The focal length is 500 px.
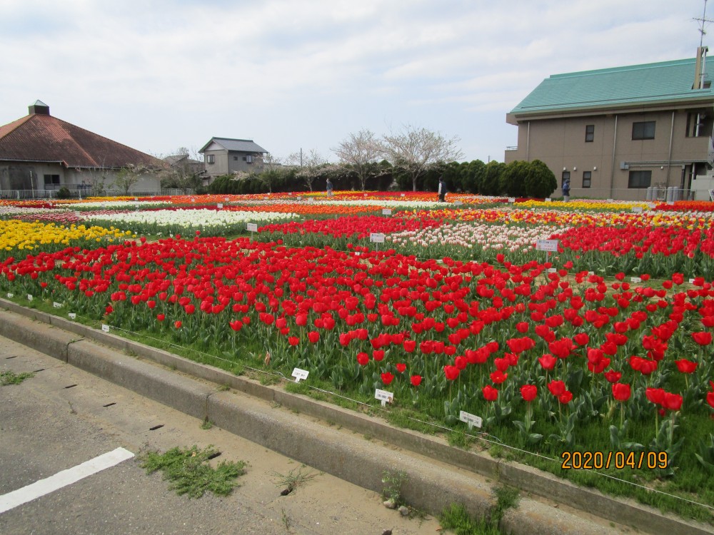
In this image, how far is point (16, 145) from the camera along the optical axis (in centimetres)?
4281

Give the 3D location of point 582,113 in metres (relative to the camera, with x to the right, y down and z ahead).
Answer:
(16.22, -11.08, 36.06)

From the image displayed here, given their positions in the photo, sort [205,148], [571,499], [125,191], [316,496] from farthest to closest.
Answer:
[205,148]
[125,191]
[316,496]
[571,499]

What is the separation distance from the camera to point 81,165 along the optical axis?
147ft

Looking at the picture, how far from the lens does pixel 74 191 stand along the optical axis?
1704 inches

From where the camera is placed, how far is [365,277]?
6.08 meters

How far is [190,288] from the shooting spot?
551 centimetres

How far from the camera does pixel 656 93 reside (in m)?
34.1

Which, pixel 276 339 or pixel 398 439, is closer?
pixel 398 439

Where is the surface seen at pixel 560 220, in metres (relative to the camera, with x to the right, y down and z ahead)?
(5.36, -1.25, 13.21)

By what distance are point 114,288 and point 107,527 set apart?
4.44m

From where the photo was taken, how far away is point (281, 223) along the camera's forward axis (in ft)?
45.7

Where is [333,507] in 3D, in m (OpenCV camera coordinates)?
(-0.14, 1.44, 3.00)

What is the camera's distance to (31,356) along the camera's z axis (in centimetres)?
585

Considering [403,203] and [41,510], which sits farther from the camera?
[403,203]

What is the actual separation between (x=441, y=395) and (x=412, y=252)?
5869 mm

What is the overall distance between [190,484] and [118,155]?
53.6 metres

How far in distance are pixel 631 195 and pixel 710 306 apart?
34.4 metres

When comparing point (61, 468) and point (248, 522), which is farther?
point (61, 468)

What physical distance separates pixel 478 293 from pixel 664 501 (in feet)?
11.3

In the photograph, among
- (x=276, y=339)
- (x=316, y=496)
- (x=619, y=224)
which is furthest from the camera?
(x=619, y=224)

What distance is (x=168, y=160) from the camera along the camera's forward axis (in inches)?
2739

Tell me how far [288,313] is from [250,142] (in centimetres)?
7365
